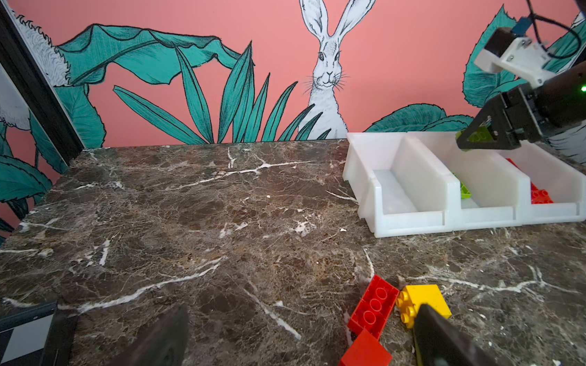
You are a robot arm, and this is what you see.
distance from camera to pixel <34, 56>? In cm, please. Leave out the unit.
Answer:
41.1
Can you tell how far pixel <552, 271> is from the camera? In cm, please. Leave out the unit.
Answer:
32.1
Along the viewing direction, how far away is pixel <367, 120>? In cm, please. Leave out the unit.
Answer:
58.4
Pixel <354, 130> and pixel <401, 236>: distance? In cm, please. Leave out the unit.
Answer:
31.5
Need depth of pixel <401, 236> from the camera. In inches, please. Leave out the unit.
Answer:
13.9
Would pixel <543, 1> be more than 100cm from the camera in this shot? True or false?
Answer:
false
